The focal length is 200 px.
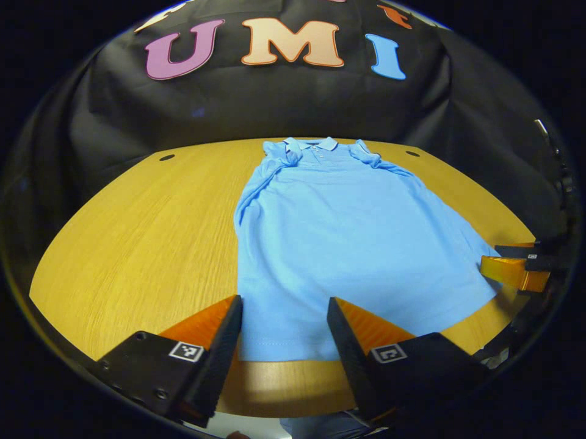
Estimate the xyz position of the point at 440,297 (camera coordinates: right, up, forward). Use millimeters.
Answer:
(151, -89, 141)

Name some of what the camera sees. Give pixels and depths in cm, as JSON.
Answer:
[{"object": "desk", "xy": [141, 231], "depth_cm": 21.9}, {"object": "shirt", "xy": [337, 244], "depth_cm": 20.9}]

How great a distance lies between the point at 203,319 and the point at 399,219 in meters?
0.261

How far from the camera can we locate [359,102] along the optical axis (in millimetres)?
547

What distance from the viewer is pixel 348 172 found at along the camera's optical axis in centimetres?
36.0

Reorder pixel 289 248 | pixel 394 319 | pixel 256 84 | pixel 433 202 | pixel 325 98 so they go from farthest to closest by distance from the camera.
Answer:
pixel 325 98
pixel 256 84
pixel 433 202
pixel 289 248
pixel 394 319

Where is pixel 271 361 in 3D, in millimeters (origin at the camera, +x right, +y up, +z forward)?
(-15, -122, 109)

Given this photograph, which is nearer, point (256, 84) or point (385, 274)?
point (385, 274)

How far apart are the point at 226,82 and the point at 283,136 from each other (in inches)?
12.10

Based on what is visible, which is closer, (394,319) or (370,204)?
(394,319)

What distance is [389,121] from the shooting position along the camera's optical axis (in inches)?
23.41

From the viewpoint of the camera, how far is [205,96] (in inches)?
18.73

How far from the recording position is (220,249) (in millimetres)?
203

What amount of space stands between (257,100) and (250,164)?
0.330 metres

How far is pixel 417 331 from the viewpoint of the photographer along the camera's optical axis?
0.117m

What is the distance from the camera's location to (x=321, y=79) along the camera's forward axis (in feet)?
1.588

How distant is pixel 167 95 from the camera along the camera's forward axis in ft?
1.418

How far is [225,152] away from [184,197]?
270mm
